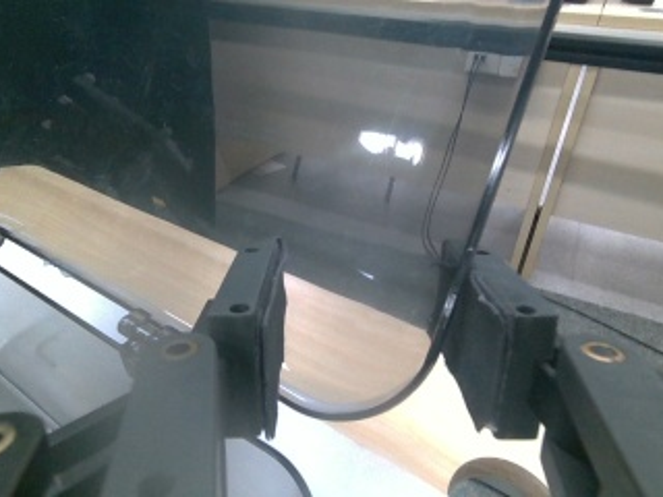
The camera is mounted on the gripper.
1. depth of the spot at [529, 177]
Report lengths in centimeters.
120.3
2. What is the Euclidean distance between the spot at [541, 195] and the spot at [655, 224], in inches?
10.6
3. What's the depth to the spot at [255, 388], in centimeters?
7.5
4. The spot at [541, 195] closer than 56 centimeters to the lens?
No.
